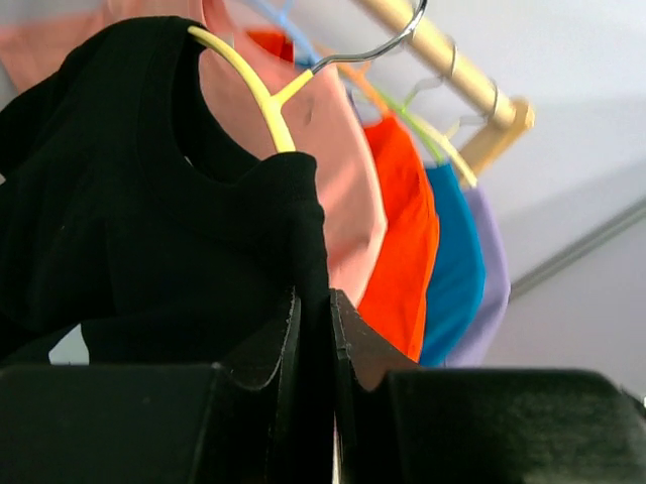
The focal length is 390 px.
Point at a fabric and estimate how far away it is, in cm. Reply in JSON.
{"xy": [454, 292], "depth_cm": 41.8}
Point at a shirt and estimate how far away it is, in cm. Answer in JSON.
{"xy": [469, 352], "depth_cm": 48.4}
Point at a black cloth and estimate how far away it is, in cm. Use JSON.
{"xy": [169, 256], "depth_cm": 18.7}
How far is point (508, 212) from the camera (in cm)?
84.4
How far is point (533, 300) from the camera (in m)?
0.991
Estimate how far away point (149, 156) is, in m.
0.204
